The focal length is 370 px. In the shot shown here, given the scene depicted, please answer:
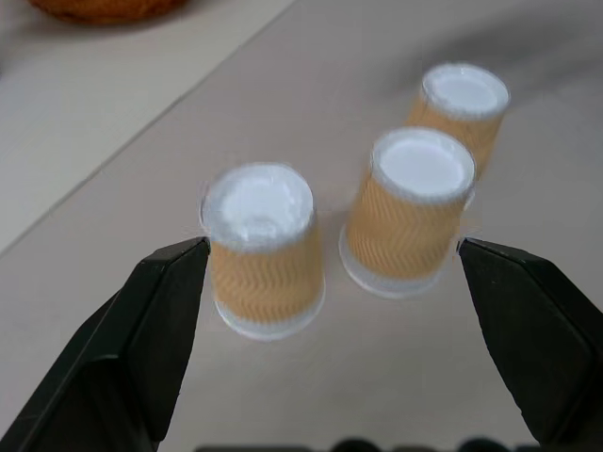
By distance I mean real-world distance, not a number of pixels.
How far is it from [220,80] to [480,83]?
0.246 meters

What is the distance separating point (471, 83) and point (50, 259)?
0.296 meters

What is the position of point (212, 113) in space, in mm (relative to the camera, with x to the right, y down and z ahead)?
(-82, -105, 339)

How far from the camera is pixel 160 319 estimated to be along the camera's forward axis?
0.232 ft

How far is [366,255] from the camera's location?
225mm

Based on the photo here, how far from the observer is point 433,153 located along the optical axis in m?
0.197

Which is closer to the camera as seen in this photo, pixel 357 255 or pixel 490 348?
pixel 490 348

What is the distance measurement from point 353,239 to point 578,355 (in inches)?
6.79

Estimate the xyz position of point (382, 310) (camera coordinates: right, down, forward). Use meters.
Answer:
(0.048, 0.049, 0.225)

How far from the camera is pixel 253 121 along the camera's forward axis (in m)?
0.330

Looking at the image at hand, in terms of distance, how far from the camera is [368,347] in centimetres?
21.2

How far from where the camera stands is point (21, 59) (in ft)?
1.282

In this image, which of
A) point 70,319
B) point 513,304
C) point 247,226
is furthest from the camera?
point 70,319

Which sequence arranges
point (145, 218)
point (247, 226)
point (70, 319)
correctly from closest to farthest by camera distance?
1. point (247, 226)
2. point (70, 319)
3. point (145, 218)

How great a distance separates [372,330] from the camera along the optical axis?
0.715 feet

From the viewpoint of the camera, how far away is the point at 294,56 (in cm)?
39.1

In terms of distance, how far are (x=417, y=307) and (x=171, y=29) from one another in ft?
1.338

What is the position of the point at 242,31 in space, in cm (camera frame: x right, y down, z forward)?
(-6.8, -22.6, 42.4)

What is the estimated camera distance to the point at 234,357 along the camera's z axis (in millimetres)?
210

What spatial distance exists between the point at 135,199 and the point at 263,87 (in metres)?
0.167

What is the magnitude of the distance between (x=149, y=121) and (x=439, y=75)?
0.244 meters

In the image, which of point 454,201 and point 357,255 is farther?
point 357,255

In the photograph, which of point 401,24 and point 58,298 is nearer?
point 58,298
